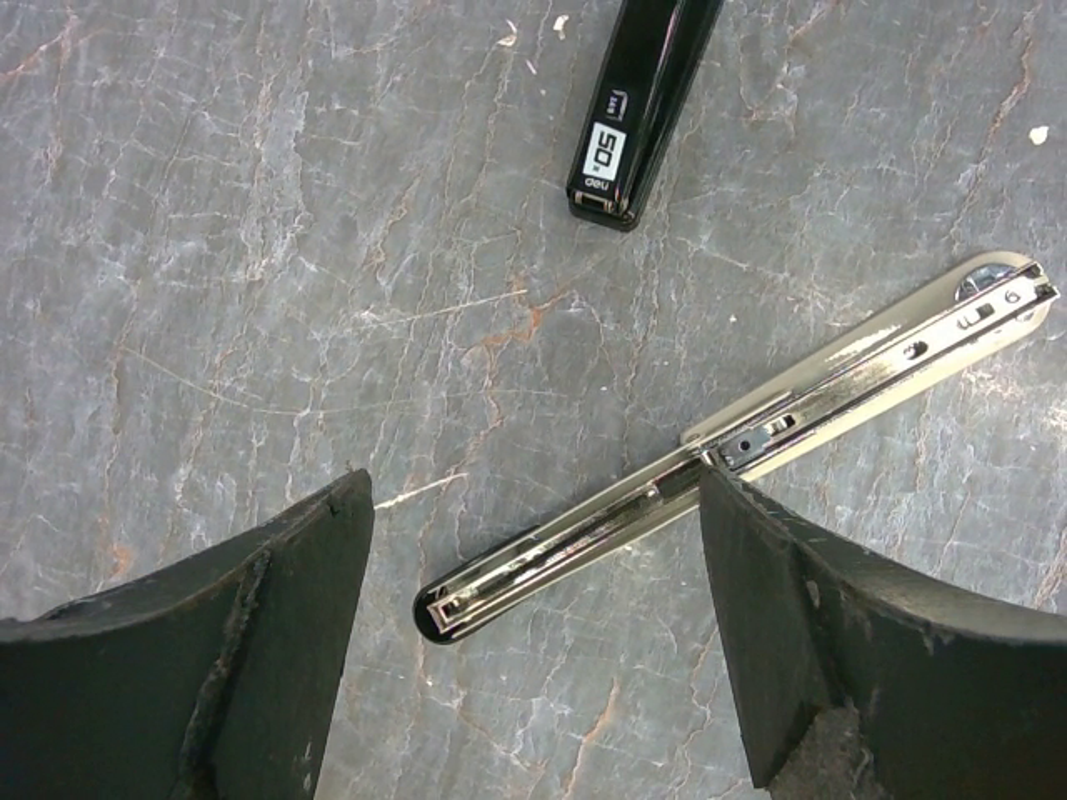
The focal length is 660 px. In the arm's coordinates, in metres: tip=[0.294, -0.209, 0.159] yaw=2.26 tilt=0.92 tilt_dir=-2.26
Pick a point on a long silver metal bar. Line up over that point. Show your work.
Long silver metal bar: at (994, 299)
Spot straight below the gripper: (615, 453)
Error right in the image ≈ 0.152 m
Error up in the image ≈ 0.062 m
Image right, in the arm's axes = (cos(yaw), sin(yaw)) = (cos(2.26), sin(2.26)) = (-0.636, 0.772)
Image up, in the arm's axes = (-sin(yaw), cos(yaw)) = (-0.772, -0.636)
Move = error right · image right + error up · image up = 0.152 · (-0.636, 0.772) + 0.062 · (-0.772, -0.636) = (-0.145, 0.078) m
Target = tip + move = (0.294, -0.209) + (-0.145, 0.078) = (0.149, -0.131) m
Distance to move = √((-0.145)² + 0.078²) = 0.165 m
Lined up before the move (within 0.02 m)? 0.165 ≥ 0.02, so no
